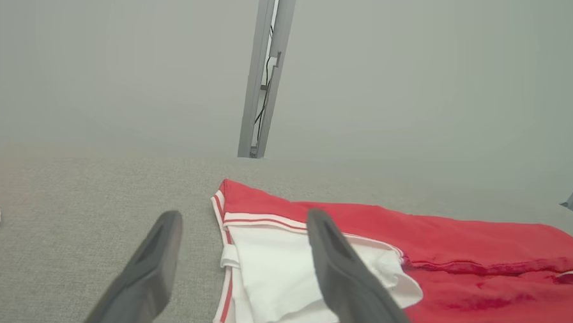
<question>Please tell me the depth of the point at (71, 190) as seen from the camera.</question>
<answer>approx. 29.8 cm</answer>
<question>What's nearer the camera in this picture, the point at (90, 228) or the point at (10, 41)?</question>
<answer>the point at (90, 228)</answer>
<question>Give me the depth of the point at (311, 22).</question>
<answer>approx. 72.4 cm</answer>
